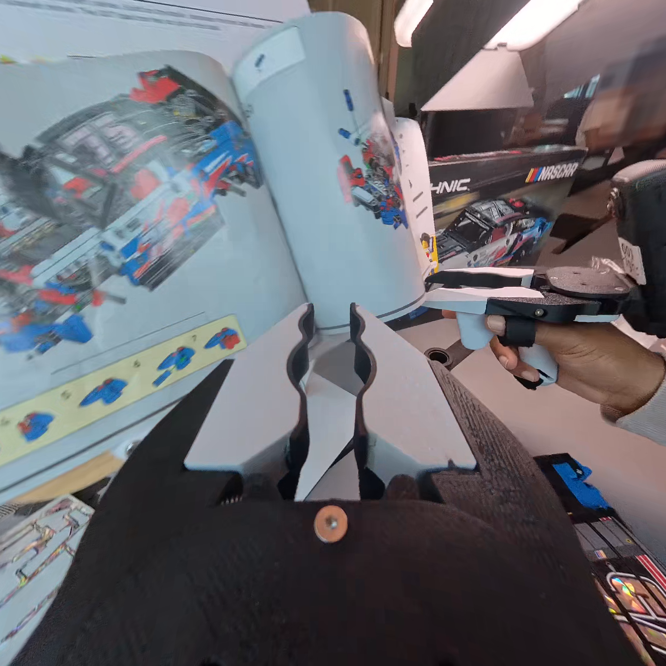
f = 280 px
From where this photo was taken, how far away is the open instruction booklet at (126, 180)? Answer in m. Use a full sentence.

The open instruction booklet at (126, 180) lies at roughly 0.156 m from the camera.

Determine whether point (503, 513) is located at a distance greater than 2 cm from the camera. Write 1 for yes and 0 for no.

1

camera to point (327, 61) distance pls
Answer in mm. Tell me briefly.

Point (327, 61) lies at roughly 171 mm from the camera.

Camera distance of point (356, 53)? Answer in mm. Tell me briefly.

Along the camera's viewing axis, point (356, 53) is 176 mm out.

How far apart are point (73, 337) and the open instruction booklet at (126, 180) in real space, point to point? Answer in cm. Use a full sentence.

A straight line from point (73, 337) to the open instruction booklet at (126, 180) would be 9.1 cm long.

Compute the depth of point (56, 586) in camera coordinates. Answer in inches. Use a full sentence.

The estimated depth of point (56, 586) from the camera is 9.2 in.

